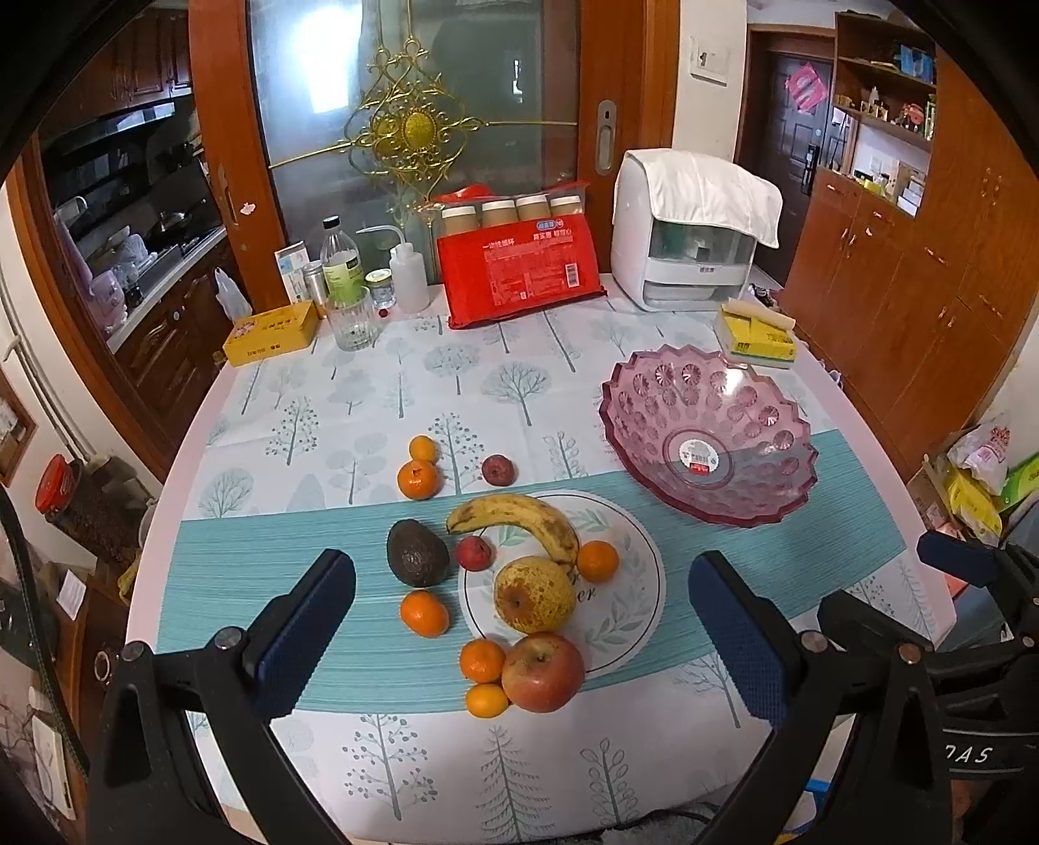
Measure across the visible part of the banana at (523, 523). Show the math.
Physical size: about 12.4 cm
Edge pixels: (459, 506), (578, 539)
Apparent size = sqrt((578 - 459)^2 + (539 - 506)^2) = 123 px
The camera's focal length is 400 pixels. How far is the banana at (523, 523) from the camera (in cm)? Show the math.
Distance = focal length * physical size / apparent size = 400 * 12.4 / 123 = 40.3 cm
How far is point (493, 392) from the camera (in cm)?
54.7
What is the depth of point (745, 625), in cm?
7.5
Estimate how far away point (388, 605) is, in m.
0.35
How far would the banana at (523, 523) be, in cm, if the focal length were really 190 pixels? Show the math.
Distance = focal length * physical size / apparent size = 190 * 12.4 / 123 = 19.2 cm
